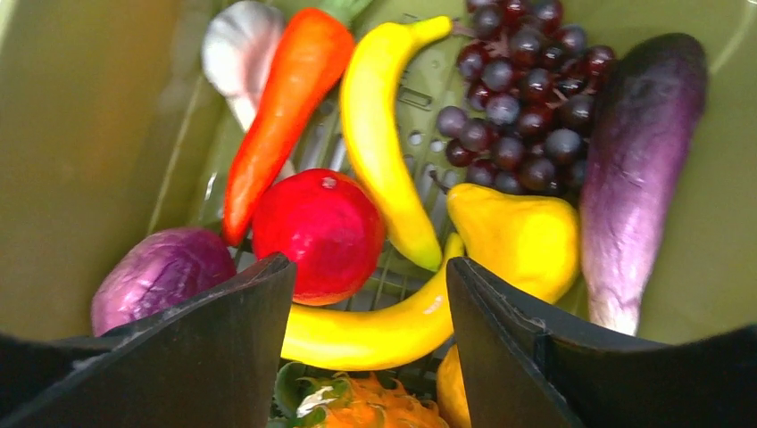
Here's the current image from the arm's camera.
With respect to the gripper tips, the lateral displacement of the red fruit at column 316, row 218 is 0.03 meters to the left.
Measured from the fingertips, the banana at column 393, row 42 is 0.15 meters away.
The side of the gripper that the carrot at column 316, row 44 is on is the left.
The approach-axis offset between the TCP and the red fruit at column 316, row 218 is 0.04 meters.
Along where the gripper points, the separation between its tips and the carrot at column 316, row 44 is 0.13 meters.
